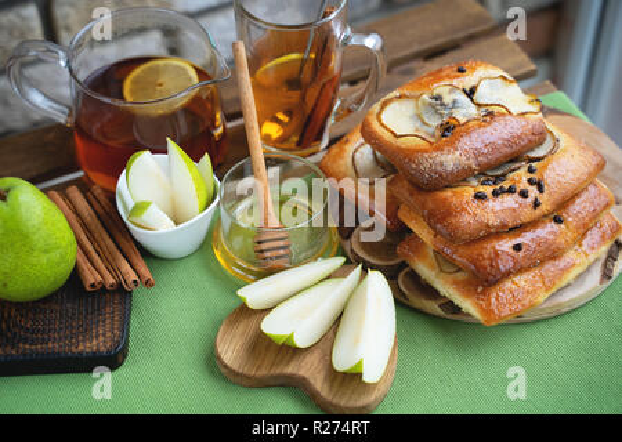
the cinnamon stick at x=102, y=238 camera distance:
67.7 cm
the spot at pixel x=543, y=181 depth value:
65.0 cm
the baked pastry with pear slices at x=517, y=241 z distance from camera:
63.5 cm
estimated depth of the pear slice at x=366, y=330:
62.3 cm
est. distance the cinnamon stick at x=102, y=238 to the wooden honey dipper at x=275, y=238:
11.0 cm
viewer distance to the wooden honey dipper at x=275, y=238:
66.6 cm
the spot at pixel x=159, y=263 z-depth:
69.4 cm
